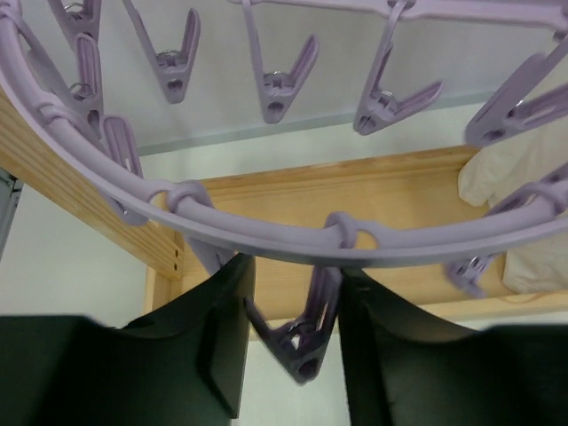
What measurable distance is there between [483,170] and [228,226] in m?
0.449

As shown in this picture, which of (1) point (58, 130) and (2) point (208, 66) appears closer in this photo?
(1) point (58, 130)

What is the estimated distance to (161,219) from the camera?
10.4 cm

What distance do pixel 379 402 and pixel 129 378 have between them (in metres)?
0.047

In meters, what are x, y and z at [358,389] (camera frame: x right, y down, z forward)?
(0.017, 0.043, 0.084)

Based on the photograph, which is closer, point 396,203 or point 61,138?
point 61,138

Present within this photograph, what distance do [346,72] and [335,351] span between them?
42.1 cm

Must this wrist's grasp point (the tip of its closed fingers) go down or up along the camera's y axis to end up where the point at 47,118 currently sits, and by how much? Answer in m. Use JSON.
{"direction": "up", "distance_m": 0.051}

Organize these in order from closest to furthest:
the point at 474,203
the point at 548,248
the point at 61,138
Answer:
the point at 61,138 < the point at 548,248 < the point at 474,203

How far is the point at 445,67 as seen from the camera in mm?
563

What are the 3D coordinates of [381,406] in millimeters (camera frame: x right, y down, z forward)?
(18, 39, 69)

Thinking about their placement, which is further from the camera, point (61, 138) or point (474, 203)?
point (474, 203)

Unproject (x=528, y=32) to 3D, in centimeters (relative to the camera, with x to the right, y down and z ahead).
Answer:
(36.2, -27.4, 51.8)

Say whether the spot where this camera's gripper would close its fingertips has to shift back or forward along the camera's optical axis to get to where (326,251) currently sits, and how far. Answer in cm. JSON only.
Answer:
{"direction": "back", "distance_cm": 5.0}

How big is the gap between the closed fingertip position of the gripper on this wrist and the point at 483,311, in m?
0.348

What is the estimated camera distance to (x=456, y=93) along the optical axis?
2.011ft

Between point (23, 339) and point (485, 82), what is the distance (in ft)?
2.339

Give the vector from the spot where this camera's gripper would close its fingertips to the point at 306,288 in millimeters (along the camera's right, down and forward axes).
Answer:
(24, 86, 336)

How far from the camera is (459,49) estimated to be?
534 mm

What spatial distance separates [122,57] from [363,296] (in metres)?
0.537

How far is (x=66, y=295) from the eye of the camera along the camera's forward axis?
0.533 meters

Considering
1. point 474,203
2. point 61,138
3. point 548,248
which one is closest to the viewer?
point 61,138

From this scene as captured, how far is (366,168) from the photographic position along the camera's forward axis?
1.685 feet

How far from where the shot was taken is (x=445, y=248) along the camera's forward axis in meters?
0.098

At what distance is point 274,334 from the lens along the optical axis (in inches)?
5.04

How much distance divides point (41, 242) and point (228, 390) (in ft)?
2.091

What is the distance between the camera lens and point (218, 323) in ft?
0.277
